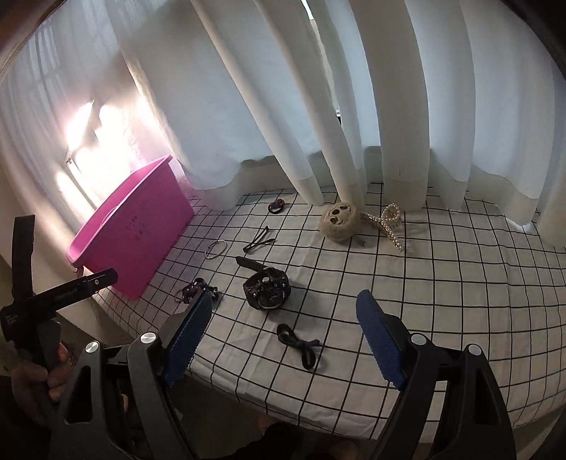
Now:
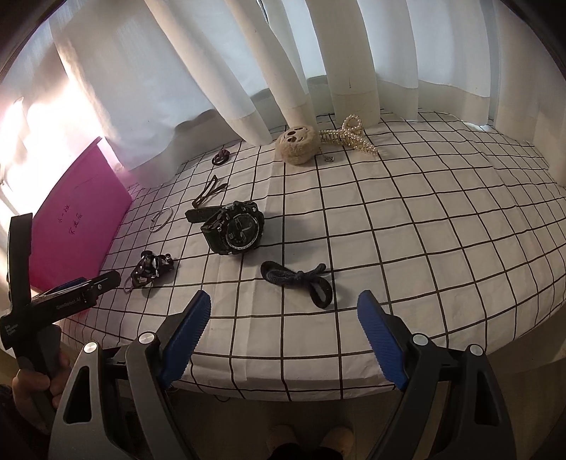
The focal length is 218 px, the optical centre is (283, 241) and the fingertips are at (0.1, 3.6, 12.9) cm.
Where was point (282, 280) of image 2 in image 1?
[287, 342]
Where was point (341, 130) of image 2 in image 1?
[379, 218]
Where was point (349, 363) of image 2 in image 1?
[307, 408]
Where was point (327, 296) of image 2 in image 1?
[311, 362]
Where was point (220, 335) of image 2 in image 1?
[237, 361]
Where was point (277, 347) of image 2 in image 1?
[269, 381]
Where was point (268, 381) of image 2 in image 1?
[257, 399]
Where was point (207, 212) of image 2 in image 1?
[252, 264]
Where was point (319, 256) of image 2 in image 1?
[319, 332]
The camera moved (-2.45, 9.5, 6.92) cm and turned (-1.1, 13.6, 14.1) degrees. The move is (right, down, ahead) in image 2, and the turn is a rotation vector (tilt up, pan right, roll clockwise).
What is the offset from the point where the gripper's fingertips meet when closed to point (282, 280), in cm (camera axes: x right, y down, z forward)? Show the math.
Same point in image 1: (287, 342)
Lens distortion: too large to triangulate
Depth ≈ 19.4 cm
Right of the camera = (x - centre x) * depth / focal length = (282 - 283) * 19.4 / 218 = -0.1 cm
Down from the camera = (y - centre y) * depth / focal length = (280 - 241) * 19.4 / 218 = 3.5 cm
From the fingertips = (right, down, depth) - fingertips = (-0.1, 3.5, 19.4) - (0.1, 3.6, 12.9) = (-0.2, -0.1, 6.5) cm
Is that point where the fingertips would close? no
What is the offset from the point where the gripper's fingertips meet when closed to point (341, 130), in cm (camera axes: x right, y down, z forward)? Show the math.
Same point in image 1: (379, 218)
Lens distortion: too large to triangulate
Depth ≈ 28.6 cm
Right of the camera ≈ 8.6 cm
Down from the camera ≈ -16.4 cm
From the fingertips = (right, down, depth) - fingertips = (8.6, -16.4, 28.6) - (0.1, 3.6, 12.9) = (8.5, -20.0, 15.7) cm
Is that point where the fingertips would close? no
